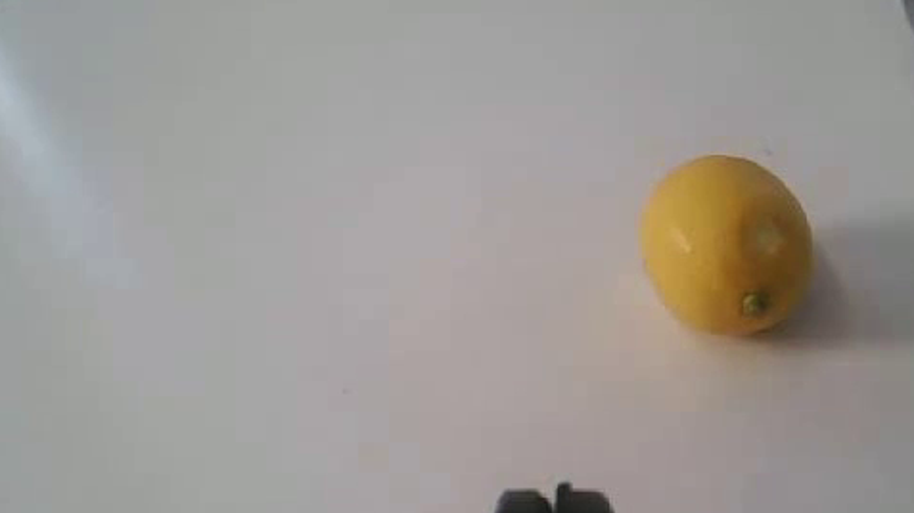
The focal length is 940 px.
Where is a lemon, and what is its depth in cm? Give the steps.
Pixel: (729, 244)
Opposite edges: (686, 164), (769, 330)
Size in the image = sqrt((769 - 686)^2 + (330 - 164)^2) = 186 px
Physical size: about 6.0 cm
Depth = focal length * physical size / size in the image = 940 * 6.0 / 186 = 30.3 cm
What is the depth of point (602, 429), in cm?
29.3
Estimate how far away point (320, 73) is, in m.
0.505
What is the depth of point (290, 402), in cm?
31.9
